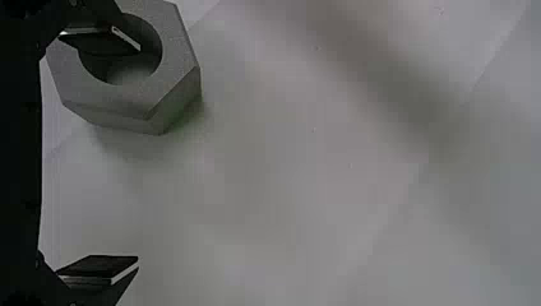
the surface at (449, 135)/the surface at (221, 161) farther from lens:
The surface at (449, 135)
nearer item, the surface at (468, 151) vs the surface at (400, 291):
The surface at (400, 291)
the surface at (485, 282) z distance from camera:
10.7 inches
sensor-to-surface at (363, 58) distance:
11.5 inches
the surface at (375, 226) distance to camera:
10.3 inches
